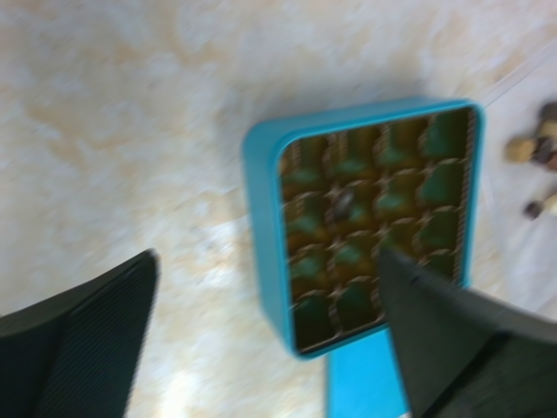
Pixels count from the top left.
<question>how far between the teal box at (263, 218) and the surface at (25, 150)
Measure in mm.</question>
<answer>159 mm</answer>
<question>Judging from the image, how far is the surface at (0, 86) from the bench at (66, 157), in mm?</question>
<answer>52 mm</answer>
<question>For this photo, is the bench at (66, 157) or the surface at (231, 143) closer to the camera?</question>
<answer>The bench at (66, 157)</answer>
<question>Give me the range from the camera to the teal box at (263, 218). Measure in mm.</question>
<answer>272 mm</answer>
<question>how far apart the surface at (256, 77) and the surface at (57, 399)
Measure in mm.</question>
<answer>239 mm</answer>
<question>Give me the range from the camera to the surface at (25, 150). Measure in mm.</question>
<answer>227 mm</answer>
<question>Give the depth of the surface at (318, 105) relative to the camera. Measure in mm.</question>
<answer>299 mm</answer>
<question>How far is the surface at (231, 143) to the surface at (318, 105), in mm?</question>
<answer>77 mm</answer>
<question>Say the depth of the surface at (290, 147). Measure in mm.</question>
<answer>253 mm</answer>
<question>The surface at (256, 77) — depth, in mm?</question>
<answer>271 mm</answer>
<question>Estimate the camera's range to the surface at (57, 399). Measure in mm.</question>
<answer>77 mm</answer>
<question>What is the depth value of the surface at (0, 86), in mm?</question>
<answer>211 mm</answer>
